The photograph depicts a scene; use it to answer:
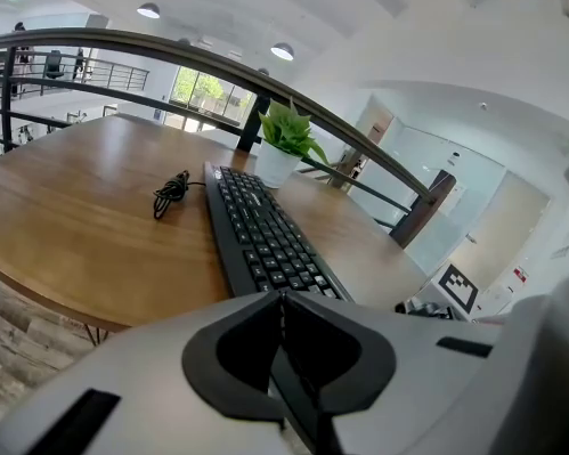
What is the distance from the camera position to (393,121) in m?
3.18

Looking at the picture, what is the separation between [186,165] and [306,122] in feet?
0.87

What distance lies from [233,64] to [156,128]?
346 millimetres

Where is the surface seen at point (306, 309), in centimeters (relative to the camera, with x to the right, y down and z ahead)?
(1.1, 4.4, 8.8)

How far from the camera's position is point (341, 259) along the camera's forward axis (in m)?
0.30

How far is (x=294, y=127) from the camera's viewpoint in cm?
33.5

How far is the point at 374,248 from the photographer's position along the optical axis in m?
0.42

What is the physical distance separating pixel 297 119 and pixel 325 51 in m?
4.70

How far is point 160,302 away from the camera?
119 millimetres

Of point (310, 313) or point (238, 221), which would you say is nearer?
point (310, 313)

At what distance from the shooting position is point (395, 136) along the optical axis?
333.5 cm

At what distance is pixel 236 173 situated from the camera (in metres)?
0.34

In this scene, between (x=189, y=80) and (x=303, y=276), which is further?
(x=189, y=80)

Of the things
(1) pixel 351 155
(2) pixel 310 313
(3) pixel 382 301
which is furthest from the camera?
(1) pixel 351 155

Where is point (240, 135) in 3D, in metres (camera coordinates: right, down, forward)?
(-0.177, -0.365, 0.612)

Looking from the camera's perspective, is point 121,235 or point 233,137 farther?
point 233,137

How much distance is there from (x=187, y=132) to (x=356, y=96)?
372.8cm

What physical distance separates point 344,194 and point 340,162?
1.97 m

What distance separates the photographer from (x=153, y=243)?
0.15m

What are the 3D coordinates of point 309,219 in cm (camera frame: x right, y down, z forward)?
(5.5, -1.7, 37.3)

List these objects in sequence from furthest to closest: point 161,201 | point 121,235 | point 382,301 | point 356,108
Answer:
point 356,108 > point 382,301 > point 161,201 > point 121,235

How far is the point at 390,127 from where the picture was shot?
326.3 centimetres

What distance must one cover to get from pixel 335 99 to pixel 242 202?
3940 millimetres
